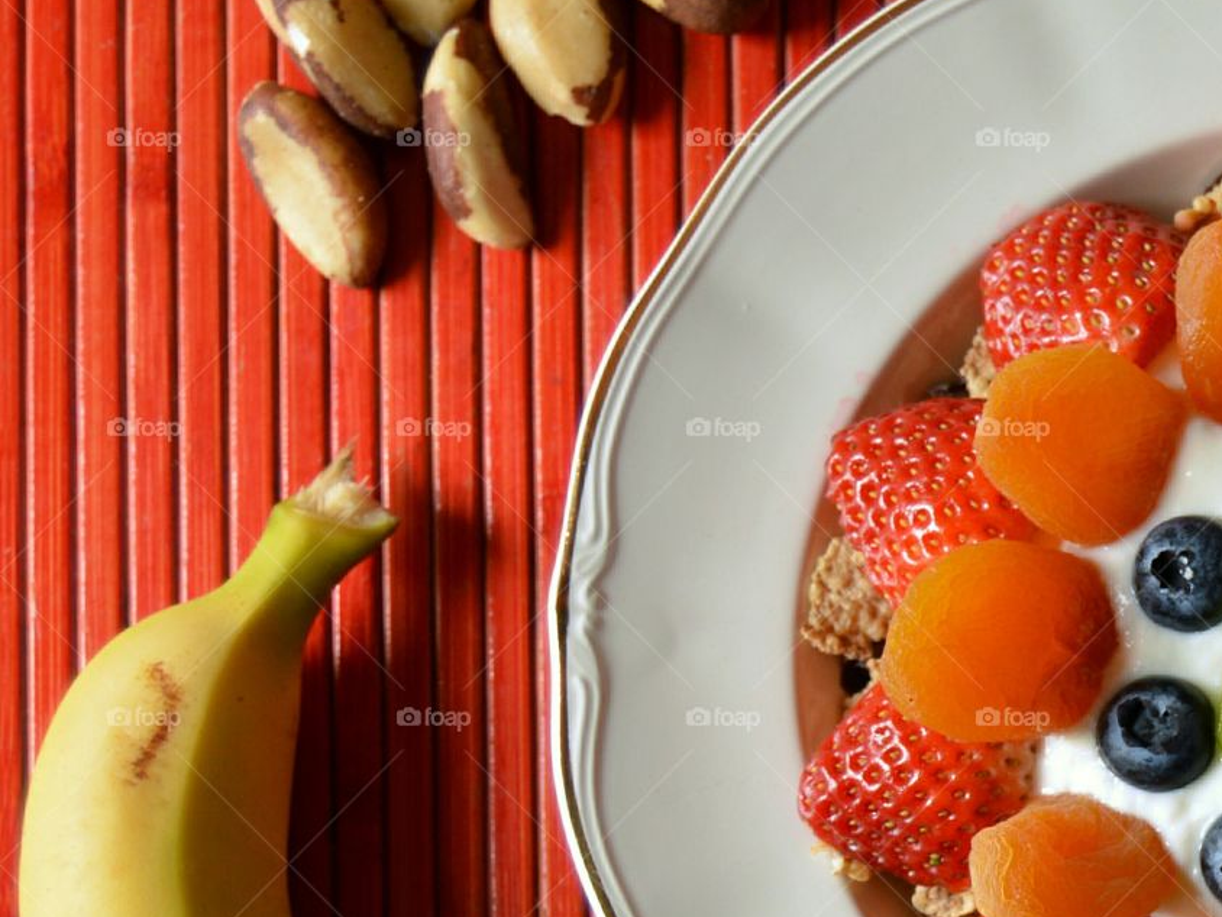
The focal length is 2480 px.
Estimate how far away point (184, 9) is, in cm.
41.5
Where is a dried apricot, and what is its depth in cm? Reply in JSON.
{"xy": [999, 642], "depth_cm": 35.0}
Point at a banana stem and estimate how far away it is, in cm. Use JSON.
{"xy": [314, 542], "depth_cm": 39.0}
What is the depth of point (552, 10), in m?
0.40
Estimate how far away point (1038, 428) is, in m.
0.35
